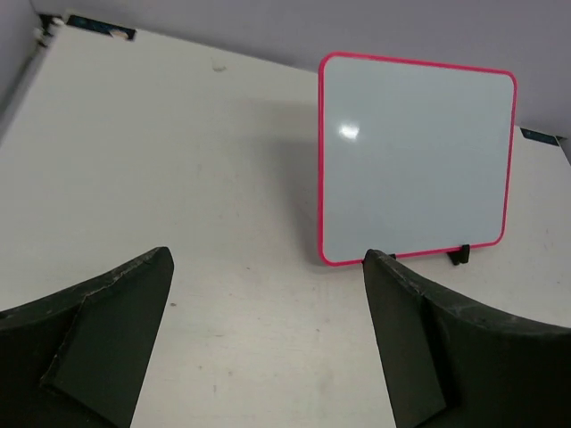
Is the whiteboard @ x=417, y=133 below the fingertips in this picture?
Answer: No.
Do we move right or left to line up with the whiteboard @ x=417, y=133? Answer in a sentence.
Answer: Relative to the end effector, the whiteboard @ x=417, y=133 falls on the right.
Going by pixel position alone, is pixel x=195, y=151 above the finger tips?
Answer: Yes.
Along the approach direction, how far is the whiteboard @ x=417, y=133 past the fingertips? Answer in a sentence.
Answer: Along where the gripper points, the separation between its tips and the whiteboard @ x=417, y=133 is 32.9 cm.
